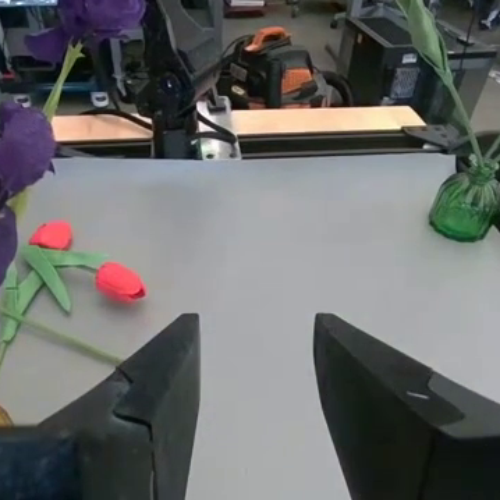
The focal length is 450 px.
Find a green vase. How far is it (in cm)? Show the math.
Position in the image: (464, 209)
Opposite edges: (450, 238), (487, 163)
Apparent size = sqrt((487 - 450)^2 + (238 - 163)^2) = 84 px
Physical size ≈ 8.5 cm
Depth = focal length * physical size / apparent size = 450 * 8.5 / 84 = 45.5 cm
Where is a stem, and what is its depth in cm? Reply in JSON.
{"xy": [71, 341], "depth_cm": 38.6}
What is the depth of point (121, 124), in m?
0.650
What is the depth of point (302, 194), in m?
0.533
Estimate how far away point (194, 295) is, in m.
0.425
